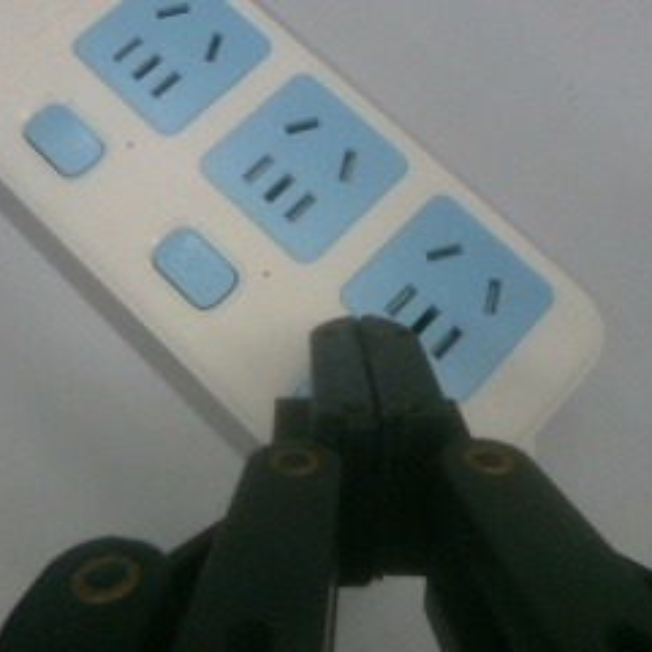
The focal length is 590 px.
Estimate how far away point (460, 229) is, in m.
0.128
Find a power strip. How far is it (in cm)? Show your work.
Location: (262, 215)
Endpoints: (137, 316), (346, 84)
Span in the image = √((346 − 137)² + (316 − 84)²) = 312 px
Actual span ≈ 7.0 cm
Depth = focal length × actual span ÷ span in the image = 590 × 7.0 ÷ 312 = 13.2 cm
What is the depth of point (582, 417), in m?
0.150
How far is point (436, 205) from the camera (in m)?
0.128
